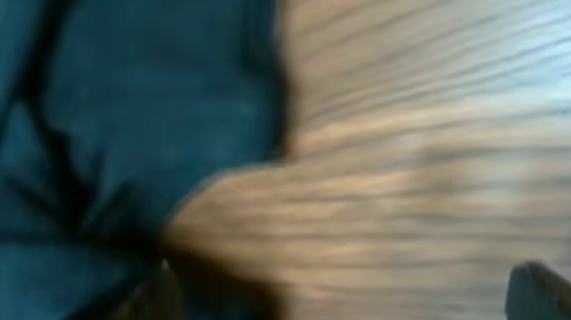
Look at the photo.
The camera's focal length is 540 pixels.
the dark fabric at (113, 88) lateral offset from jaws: 3.8 inches left.
